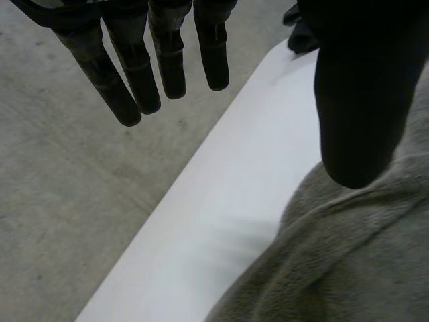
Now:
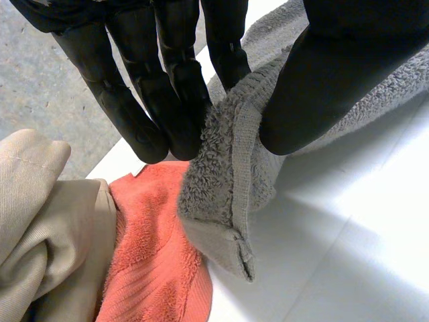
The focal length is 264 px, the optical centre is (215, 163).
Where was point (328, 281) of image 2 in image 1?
out of view
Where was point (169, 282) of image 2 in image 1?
out of view
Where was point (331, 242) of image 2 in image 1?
out of view
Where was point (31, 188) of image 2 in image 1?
out of view
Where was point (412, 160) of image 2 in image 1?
out of view
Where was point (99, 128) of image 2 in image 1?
[59, 297]
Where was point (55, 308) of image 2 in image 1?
out of view
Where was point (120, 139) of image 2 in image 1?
[87, 303]
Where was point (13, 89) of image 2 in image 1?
out of view
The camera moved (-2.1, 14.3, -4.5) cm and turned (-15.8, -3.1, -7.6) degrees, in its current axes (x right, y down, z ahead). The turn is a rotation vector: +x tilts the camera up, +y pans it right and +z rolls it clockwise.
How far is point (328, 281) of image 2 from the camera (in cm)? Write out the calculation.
Match in image 1: out of view, so can't triangulate
Depth ≈ 14.1 cm
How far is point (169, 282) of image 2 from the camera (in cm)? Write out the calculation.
Match in image 1: out of view, so can't triangulate
Depth ≈ 18.8 cm
